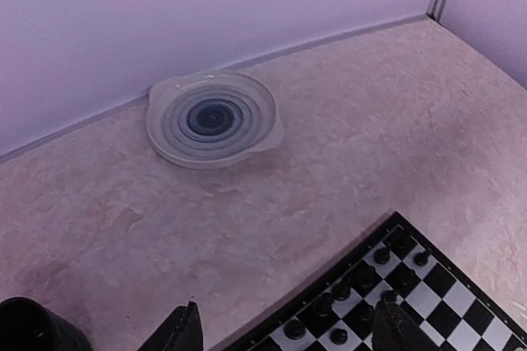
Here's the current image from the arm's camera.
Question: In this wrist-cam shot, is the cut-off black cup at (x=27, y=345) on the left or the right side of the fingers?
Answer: I'd say left.

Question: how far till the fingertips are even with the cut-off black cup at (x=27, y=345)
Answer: The cut-off black cup at (x=27, y=345): 68 mm.

